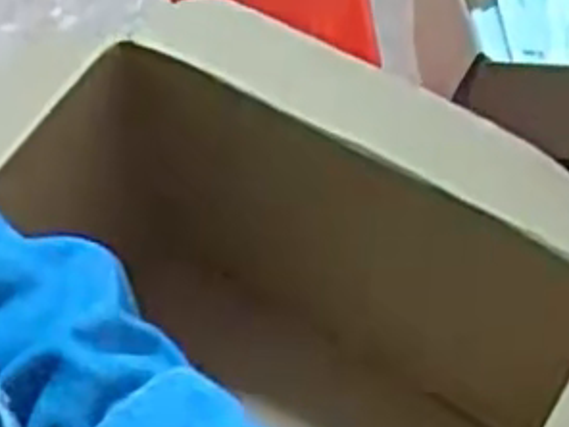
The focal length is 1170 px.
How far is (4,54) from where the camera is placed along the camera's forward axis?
1335mm

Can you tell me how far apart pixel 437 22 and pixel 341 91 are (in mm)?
451

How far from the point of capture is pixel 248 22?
1019mm

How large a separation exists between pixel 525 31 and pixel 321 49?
1.078 ft

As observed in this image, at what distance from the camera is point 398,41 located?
1.389 meters

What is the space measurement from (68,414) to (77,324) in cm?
2.9

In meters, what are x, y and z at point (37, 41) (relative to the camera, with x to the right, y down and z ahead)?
(-0.272, -0.191, 1.324)

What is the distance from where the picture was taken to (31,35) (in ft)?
4.377

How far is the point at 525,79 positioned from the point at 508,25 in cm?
19.9

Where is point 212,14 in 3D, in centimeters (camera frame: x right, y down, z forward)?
(-6.3, -17.6, 104.1)

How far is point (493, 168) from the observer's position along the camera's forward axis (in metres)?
0.855

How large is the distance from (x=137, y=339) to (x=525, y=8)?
941mm

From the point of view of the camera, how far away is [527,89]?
111.7 centimetres

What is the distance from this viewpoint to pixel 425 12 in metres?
1.342

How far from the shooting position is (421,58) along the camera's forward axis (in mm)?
1390

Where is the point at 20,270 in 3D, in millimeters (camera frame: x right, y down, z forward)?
(-87, 19, 399)

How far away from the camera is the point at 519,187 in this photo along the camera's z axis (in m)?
0.848
